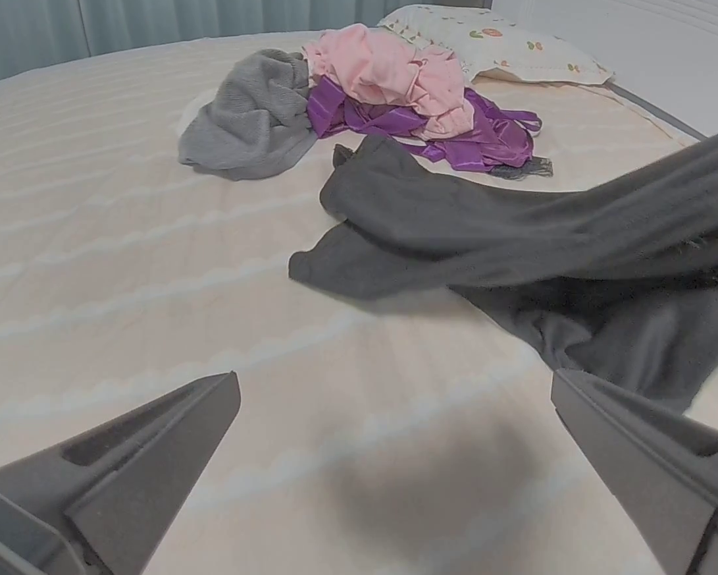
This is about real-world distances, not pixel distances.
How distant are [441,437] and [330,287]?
0.132 metres

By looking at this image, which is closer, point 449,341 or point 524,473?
point 524,473

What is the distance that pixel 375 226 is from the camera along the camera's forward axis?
0.266 meters

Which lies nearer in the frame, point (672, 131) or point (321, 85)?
point (321, 85)

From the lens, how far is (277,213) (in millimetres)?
325

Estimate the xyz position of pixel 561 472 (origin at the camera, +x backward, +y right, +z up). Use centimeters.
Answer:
(-17.7, 11.6, -11.7)

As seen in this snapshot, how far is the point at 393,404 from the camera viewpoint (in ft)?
0.693

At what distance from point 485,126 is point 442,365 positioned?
0.319 meters

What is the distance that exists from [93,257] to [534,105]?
72.0 centimetres

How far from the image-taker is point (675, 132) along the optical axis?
0.499 metres

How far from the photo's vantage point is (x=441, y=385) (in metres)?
0.218

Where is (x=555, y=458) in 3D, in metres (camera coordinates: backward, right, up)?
(-0.183, 0.115, -0.110)

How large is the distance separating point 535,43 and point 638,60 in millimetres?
275

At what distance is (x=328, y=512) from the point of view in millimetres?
173

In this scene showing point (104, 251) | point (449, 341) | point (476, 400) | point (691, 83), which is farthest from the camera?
point (691, 83)

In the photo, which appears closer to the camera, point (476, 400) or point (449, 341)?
point (476, 400)

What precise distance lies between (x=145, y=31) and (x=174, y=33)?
0.410 feet

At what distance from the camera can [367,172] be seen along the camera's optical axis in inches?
12.60

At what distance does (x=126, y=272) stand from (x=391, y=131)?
0.353 m

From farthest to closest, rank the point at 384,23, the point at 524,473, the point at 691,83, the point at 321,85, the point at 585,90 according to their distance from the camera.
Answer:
the point at 384,23
the point at 585,90
the point at 691,83
the point at 321,85
the point at 524,473

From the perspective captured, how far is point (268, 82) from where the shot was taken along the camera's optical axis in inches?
13.79

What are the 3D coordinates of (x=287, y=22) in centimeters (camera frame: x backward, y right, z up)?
(-115.5, -33.5, 108.9)

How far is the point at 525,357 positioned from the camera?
228mm
